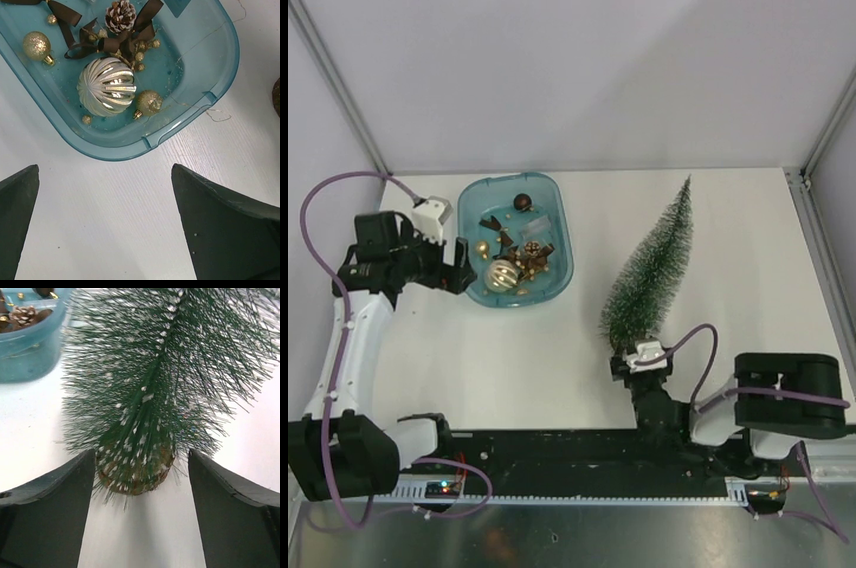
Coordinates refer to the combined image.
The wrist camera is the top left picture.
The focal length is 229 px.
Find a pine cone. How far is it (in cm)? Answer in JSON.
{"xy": [120, 14], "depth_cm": 30.9}
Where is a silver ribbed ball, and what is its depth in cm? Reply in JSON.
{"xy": [106, 86], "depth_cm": 27.4}
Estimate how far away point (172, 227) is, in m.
0.348
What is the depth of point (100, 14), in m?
0.342
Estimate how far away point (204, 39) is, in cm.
30.5
